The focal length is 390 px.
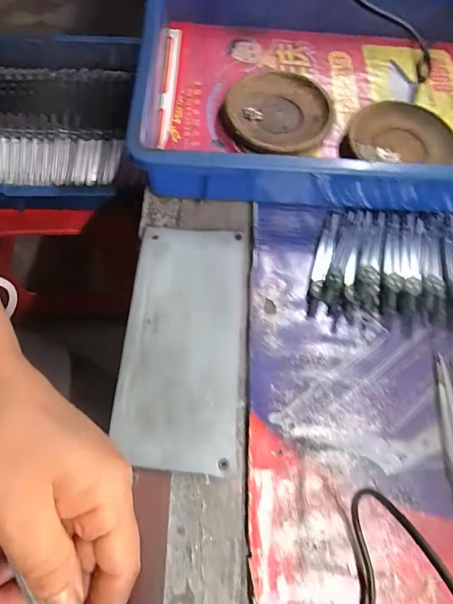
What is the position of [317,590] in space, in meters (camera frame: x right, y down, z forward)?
(0.060, 0.193, 0.294)

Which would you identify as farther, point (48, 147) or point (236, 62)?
point (48, 147)

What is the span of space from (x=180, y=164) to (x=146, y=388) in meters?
0.180

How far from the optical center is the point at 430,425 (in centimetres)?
33.9

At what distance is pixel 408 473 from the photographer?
1.067 ft

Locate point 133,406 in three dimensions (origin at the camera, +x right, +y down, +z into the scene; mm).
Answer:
(-72, 79, 309)

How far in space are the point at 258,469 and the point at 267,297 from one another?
0.136 meters

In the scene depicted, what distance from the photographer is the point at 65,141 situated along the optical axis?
1.636ft

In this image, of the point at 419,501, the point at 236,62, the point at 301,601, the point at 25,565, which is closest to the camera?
the point at 25,565

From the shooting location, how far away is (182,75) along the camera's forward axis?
1.384ft

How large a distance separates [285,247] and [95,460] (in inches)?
10.20

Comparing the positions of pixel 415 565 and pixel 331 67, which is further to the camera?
pixel 331 67

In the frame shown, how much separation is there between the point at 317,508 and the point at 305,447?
4.0cm

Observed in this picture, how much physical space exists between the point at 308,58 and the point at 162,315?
356mm

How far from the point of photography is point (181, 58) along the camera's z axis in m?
0.430

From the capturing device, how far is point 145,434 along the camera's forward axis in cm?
30.5

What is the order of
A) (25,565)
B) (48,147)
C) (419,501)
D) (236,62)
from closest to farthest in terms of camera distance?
(25,565), (419,501), (236,62), (48,147)

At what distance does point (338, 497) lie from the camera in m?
0.313

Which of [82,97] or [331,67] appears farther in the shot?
[82,97]

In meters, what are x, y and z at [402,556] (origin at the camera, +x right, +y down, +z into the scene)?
(0.121, 0.175, 0.306)

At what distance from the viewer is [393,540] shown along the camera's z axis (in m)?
0.309

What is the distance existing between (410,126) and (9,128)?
49.0 centimetres

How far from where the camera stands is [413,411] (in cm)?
34.2
